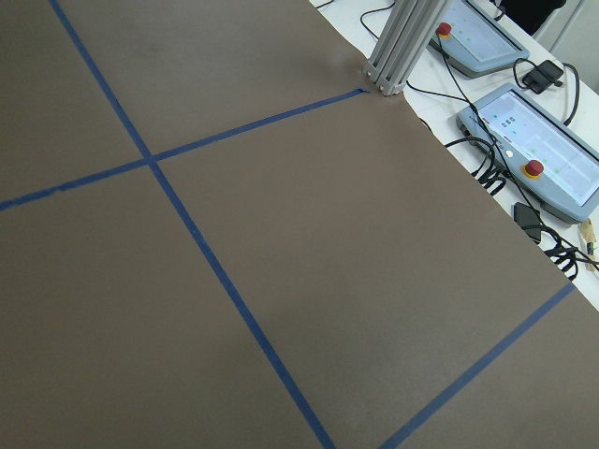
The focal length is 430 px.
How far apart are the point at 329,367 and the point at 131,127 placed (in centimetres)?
36.1

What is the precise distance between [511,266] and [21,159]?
1.956 ft

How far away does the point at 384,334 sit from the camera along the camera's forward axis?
1.527ft

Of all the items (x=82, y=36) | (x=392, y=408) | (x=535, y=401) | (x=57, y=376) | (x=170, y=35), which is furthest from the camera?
(x=170, y=35)

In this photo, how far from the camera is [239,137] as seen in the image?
559mm

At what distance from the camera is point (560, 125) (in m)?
0.907

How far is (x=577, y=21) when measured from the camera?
204.0 cm

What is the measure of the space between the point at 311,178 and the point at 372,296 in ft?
0.555

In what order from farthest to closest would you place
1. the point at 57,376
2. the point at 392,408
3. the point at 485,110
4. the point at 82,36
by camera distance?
the point at 485,110, the point at 82,36, the point at 392,408, the point at 57,376

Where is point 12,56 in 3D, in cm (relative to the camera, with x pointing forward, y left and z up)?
(53.4, 35.7, 20.7)

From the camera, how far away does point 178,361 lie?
0.398m

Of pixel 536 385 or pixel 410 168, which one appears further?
pixel 410 168

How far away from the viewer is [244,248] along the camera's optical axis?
477mm

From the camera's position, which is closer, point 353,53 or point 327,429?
point 327,429

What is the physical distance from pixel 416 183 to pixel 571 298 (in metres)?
0.247

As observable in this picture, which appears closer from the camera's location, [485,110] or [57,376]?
[57,376]

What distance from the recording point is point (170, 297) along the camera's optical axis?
427 mm

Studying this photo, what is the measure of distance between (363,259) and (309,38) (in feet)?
1.326

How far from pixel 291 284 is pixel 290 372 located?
92mm

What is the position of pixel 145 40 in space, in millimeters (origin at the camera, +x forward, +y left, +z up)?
(609, 218, 257)

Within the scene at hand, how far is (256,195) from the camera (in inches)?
20.45

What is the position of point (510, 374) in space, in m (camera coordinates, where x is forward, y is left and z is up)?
(0.479, -0.233, -0.168)

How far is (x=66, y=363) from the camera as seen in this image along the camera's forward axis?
374 mm
